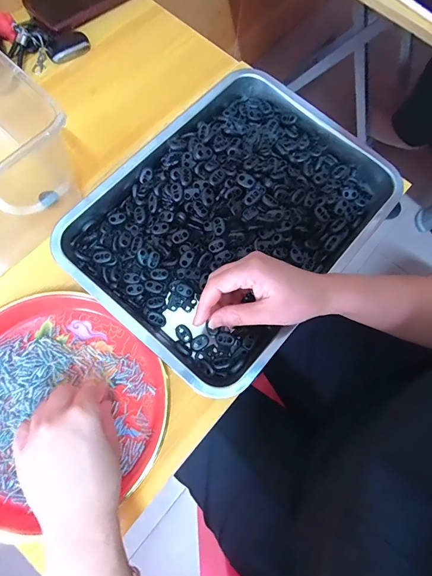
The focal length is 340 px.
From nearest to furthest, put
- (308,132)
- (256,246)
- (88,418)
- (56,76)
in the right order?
(88,418)
(256,246)
(308,132)
(56,76)

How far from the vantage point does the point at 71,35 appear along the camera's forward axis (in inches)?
20.41

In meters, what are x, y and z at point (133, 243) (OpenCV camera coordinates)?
(-0.097, -0.052, 0.399)

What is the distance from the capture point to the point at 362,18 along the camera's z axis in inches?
35.64

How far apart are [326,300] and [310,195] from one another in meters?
0.16

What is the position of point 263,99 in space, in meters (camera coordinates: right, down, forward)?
(0.065, -0.261, 0.473)

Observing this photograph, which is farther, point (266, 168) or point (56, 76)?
point (56, 76)

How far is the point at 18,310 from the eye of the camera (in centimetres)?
38.5

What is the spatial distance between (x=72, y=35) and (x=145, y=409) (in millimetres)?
554

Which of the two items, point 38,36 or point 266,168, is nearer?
point 266,168

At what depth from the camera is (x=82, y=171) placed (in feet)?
1.47

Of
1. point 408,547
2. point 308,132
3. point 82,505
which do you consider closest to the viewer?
point 408,547

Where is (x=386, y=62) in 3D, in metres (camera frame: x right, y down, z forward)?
(0.518, -0.685, 1.036)

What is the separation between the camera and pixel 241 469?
1.284ft

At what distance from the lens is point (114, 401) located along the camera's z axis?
356mm

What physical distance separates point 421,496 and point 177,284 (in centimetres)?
28.4

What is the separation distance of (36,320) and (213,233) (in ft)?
0.72

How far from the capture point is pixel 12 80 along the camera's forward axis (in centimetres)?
49.7

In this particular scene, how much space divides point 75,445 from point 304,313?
0.700 feet

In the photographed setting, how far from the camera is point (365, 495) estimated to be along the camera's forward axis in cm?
22.4

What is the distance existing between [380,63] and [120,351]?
1.19 metres

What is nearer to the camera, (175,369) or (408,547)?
(408,547)

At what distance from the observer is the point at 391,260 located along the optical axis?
1068 millimetres
